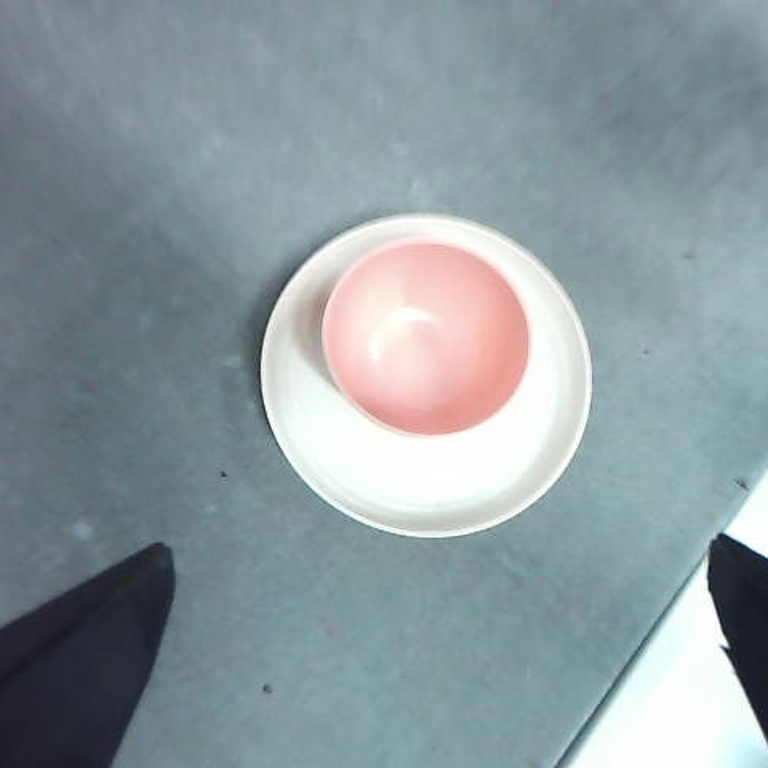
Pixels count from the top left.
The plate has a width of 8 inches.
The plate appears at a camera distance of 17 inches.
